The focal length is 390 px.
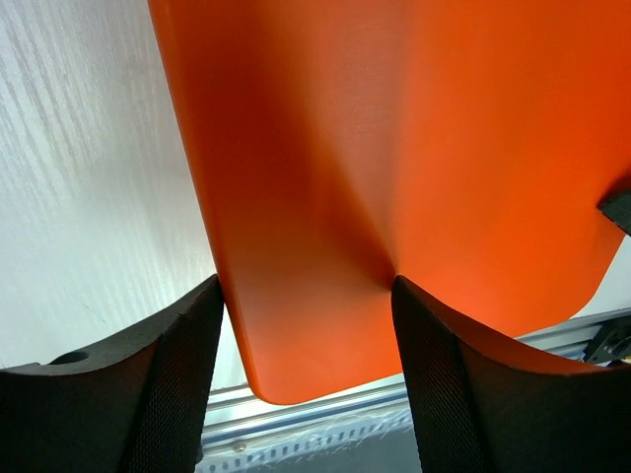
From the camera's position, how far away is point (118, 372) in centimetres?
6.8

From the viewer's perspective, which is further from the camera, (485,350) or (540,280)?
(540,280)

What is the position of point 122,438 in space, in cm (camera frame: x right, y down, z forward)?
(-3.5, 3.6, 6.9)

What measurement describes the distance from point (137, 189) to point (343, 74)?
10.9 centimetres

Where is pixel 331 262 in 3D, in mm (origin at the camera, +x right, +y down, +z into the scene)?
(5, 8, 133)

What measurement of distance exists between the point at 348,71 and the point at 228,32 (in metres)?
0.031

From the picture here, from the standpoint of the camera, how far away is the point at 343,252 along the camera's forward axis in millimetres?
132

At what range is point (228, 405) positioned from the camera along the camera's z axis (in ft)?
0.945

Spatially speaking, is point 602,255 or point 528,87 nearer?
point 528,87

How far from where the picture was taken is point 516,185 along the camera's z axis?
0.138 metres

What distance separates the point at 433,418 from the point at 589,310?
1.180 ft

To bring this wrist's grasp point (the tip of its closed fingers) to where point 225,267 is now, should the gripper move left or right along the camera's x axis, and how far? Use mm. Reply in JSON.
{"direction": "left", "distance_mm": 26}

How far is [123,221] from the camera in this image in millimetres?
173

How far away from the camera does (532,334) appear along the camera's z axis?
36.4 centimetres

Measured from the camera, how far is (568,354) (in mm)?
418

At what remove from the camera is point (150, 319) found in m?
0.100

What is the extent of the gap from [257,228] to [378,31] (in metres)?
0.063

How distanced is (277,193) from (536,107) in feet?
0.286

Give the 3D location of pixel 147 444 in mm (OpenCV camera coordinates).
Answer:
(-35, 42, 79)

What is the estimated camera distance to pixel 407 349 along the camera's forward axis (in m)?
0.122

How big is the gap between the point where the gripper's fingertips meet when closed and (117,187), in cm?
9.1

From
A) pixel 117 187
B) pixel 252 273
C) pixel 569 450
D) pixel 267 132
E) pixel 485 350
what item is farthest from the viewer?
pixel 117 187

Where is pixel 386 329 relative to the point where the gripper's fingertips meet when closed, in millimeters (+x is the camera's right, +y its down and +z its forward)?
(33, 19, 11)

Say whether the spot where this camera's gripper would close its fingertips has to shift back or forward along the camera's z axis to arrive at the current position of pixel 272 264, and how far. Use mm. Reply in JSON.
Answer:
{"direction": "back", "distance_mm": 22}

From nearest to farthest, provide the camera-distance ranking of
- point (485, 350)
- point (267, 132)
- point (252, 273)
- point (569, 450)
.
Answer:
point (569, 450), point (485, 350), point (267, 132), point (252, 273)

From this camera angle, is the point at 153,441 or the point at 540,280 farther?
the point at 540,280
